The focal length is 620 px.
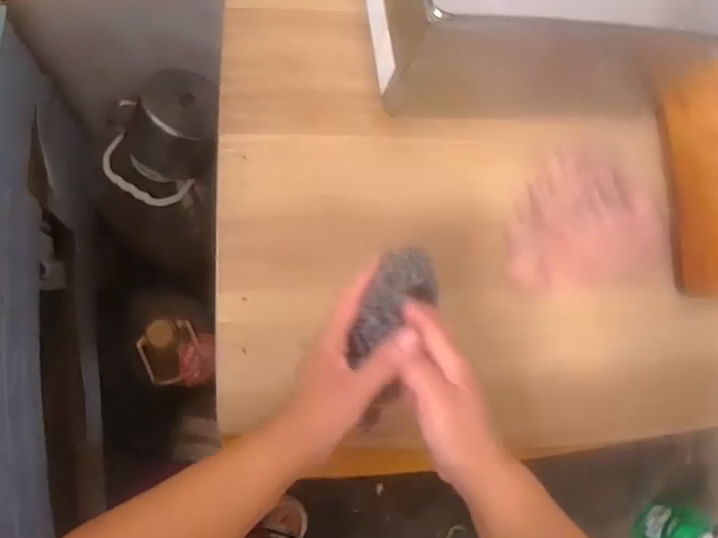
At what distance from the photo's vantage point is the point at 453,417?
1.238 feet

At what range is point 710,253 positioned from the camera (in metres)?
0.581

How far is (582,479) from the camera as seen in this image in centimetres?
128.1

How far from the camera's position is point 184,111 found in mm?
793

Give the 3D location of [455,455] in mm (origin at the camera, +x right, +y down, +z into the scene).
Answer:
(61, 117, 372)

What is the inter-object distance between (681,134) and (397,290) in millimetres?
417

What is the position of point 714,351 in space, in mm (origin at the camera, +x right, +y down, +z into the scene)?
(365, 91, 555)

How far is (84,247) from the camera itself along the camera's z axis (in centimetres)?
102.8

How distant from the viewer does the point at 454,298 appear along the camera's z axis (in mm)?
548

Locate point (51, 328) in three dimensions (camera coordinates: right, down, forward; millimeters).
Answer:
(-498, 105, 918)

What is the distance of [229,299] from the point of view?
20.21 inches

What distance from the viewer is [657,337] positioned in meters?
0.554

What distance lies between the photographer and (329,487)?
47.09 inches
